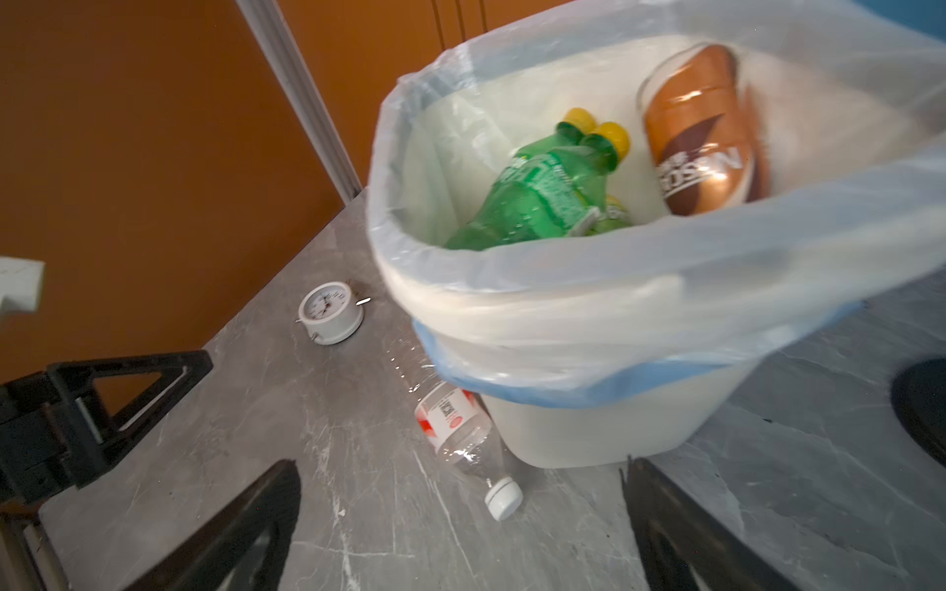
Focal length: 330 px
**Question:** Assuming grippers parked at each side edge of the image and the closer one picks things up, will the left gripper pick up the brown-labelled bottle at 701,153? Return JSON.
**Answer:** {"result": "no"}

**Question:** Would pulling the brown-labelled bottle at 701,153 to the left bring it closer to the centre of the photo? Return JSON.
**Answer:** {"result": "yes"}

